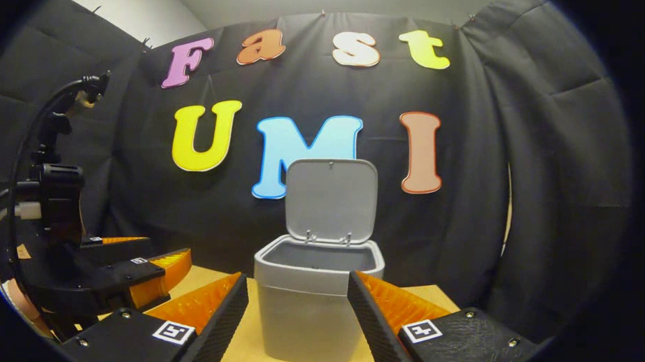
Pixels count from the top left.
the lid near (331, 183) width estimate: 19 cm
